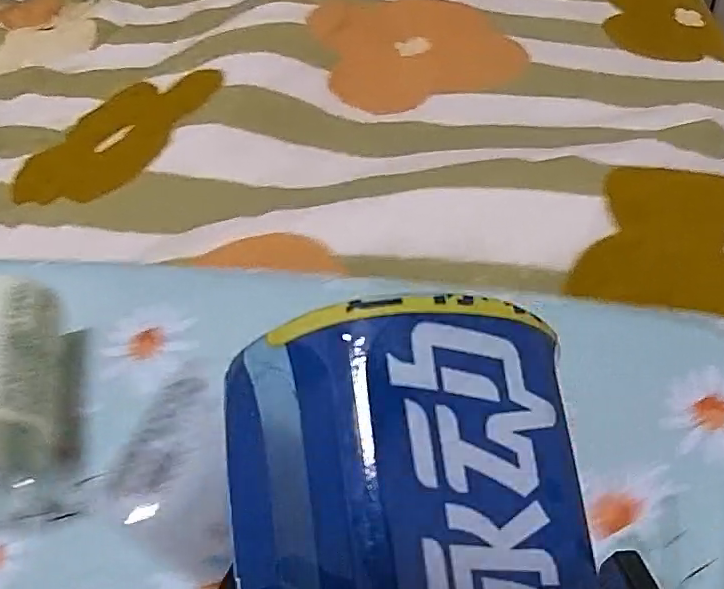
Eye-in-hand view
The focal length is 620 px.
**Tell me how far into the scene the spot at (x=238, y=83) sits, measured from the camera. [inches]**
27.9 inches.

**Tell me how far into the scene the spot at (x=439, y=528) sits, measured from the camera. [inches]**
3.0 inches.

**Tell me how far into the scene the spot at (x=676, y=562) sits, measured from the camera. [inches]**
8.7 inches.

